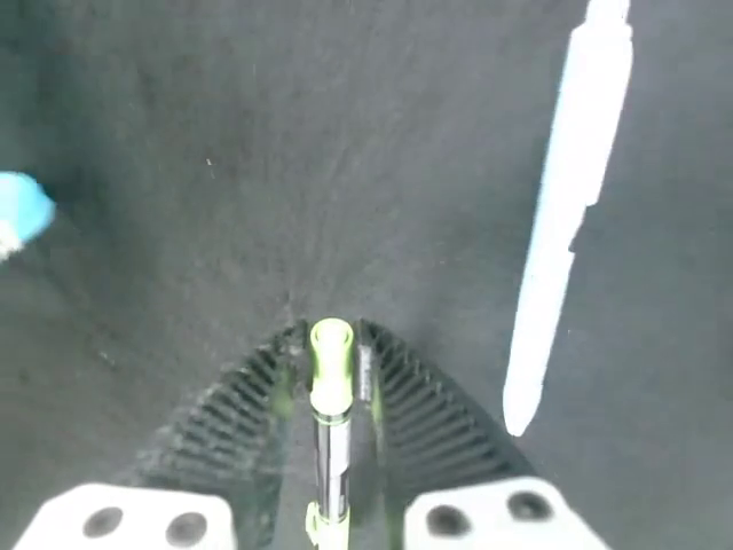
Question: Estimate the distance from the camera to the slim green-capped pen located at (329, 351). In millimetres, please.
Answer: The slim green-capped pen located at (329, 351) sits about 130 millimeters away.

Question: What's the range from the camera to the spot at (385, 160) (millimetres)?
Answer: It's roughly 150 millimeters from the lens.

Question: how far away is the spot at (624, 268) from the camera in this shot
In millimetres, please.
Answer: Roughly 161 millimeters.

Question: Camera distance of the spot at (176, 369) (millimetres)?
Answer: It's roughly 181 millimeters from the lens.

